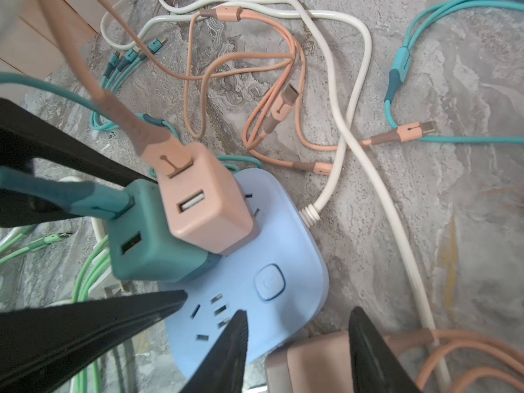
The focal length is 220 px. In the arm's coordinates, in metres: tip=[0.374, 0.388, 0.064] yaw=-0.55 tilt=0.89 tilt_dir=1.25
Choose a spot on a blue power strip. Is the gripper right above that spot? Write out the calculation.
Blue power strip: at (270, 280)
Going straight down, the gripper lands at: (300, 316)
Gap right in the image ≈ -0.016 m
Gap up in the image ≈ 0.016 m
Image right, in the arm's axes = (cos(yaw), sin(yaw)) = (cos(-0.55), sin(-0.55)) = (0.853, -0.523)
Image up, in the arm's axes = (-sin(yaw), cos(yaw)) = (0.523, 0.853)
Move = gap right × image right + gap up × image up = -0.016 × (0.853, -0.523) + 0.016 × (0.523, 0.853) = (-0.005, 0.022) m
Target = tip + move = (0.374, 0.388) + (-0.005, 0.022) = (0.369, 0.410) m
Distance to move = √((-0.005)² + 0.022²) = 0.023 m
Lined up (within 0.02 m)? 0.023 ≥ 0.02, so no
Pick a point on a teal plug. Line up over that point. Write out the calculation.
Teal plug: at (150, 255)
Going straight down, the gripper lands at: (300, 316)
Gap right in the image ≈ -0.051 m
Gap up in the image ≈ 0.024 m
Image right, in the arm's axes = (cos(yaw), sin(yaw)) = (cos(-0.55), sin(-0.55)) = (0.853, -0.523)
Image up, in the arm's axes = (-sin(yaw), cos(yaw)) = (0.523, 0.853)
Move = gap right × image right + gap up × image up = -0.051 × (0.853, -0.523) + 0.024 × (0.523, 0.853) = (-0.031, 0.047) m
Target = tip + move = (0.374, 0.388) + (-0.031, 0.047) = (0.343, 0.435) m
Distance to move = √((-0.031)² + 0.047²) = 0.056 m
Lined up to begin with (within 0.02 m)? 0.056 ≥ 0.02, so no
